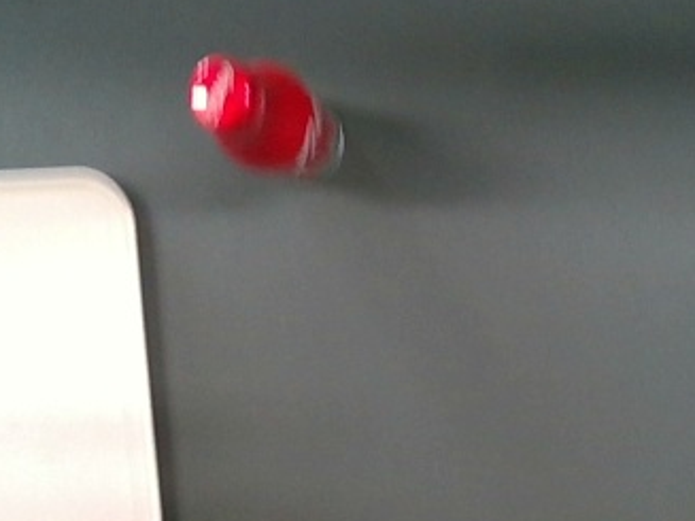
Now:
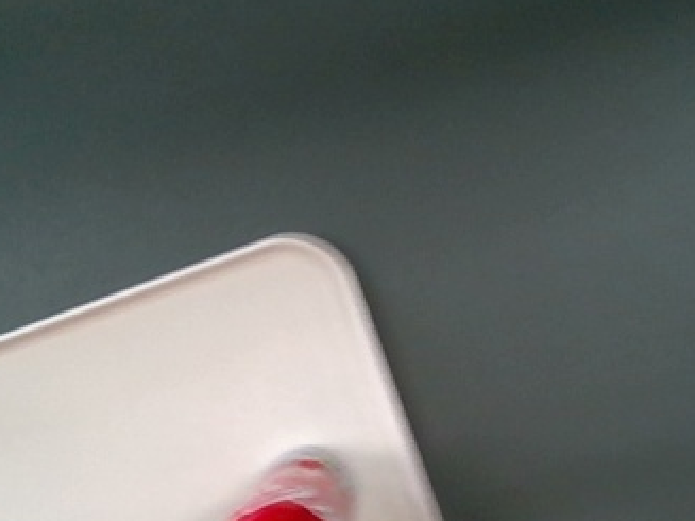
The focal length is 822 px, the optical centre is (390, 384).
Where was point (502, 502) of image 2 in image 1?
[229, 465]
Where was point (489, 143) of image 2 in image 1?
[294, 173]
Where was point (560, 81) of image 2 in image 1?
[364, 140]
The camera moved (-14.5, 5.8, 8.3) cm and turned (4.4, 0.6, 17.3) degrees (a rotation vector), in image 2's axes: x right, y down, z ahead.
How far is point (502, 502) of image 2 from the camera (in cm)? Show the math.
Same point in image 1: (229, 465)
Lens distortion: small
Corrected for the turn = (229, 465) rotated by (-4.4, -0.6, -17.3) degrees = (259, 575)
Shift in x = 259 - 502 = -243 px
Pixels from centre = 259 - 390 = -131 px
Depth = (focal length * move right - pixels from centre * move ahead) / shift = (822 * (-14.5) - (-131) * 8.3) / (-243) = (-11919 - (-1087.3)) / (-243) = -10831.7 / (-243) = 44.6 cm
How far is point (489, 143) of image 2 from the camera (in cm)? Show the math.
Same point in image 1: (294, 173)
Lens distortion: small
Corrected for the turn = (294, 173) rotated by (-4.4, -0.6, -17.3) degrees = (239, 276)
Shift in x = 239 - 489 = -250 px
Pixels from centre = 239 - 390 = -151 px
Depth = (focal length * move right - pixels from centre * move ahead) / shift = (822 * (-14.5) - (-151) * 8.3) / (-250) = (-11919 - (-1253.3)) / (-250) = -10665.7 / (-250) = 42.7 cm
